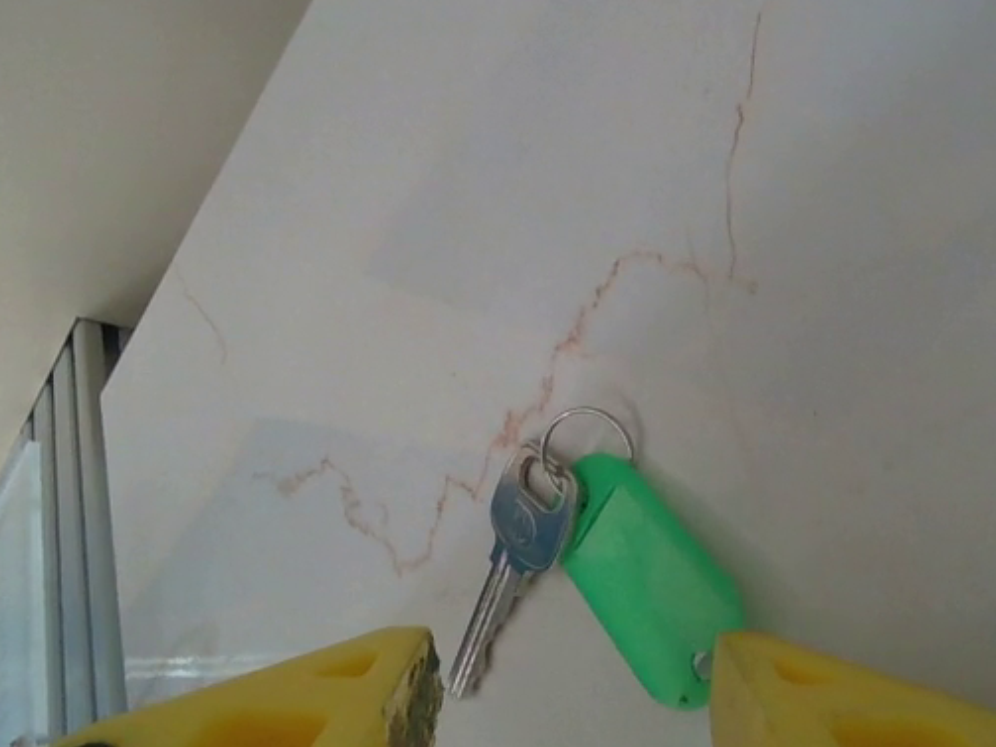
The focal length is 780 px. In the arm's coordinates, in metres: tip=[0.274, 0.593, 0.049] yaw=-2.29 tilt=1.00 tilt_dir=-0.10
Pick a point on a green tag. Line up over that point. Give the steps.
Green tag: at (652, 583)
Going straight down, the gripper lands at: (705, 657)
Error right in the picture ≈ -0.009 m
Error up in the picture ≈ 0.011 m
Picture right, in the arm's axes = (cos(yaw), sin(yaw)) = (cos(-2.29), sin(-2.29)) = (-0.659, -0.752)
Picture up, in the arm's axes = (-sin(yaw), cos(yaw)) = (0.752, -0.659)
Move = error right × picture right + error up × picture up = -0.009 × (-0.659, -0.752) + 0.011 × (0.752, -0.659) = (0.014, 0.000) m
New position = tip + move = (0.274, 0.593) + (0.014, 0.000) = (0.288, 0.593) m
Distance to move = √(0.014² + 0.000²) = 0.014 m
Lined up already (within 0.02 m)? 0.014 < 0.02, so yes
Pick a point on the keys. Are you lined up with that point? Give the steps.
Keys: at (589, 545)
Going straight down, the gripper lands at: (705, 657)
Error right in the picture ≈ -0.022 m
Error up in the picture ≈ 0.017 m
Picture right, in the arm's axes = (cos(yaw), sin(yaw)) = (cos(-2.29), sin(-2.29)) = (-0.659, -0.752)
Picture up, in the arm's axes = (-sin(yaw), cos(yaw)) = (0.752, -0.659)
Move = error right × picture right + error up × picture up = -0.022 × (-0.659, -0.752) + 0.017 × (0.752, -0.659) = (0.027, 0.005) m
New position = tip + move = (0.274, 0.593) + (0.027, 0.005) = (0.301, 0.598) m
Distance to move = √(0.027² + 0.005²) = 0.027 m
Lined up (within 0.02 m)? 0.027 ≥ 0.02, so no
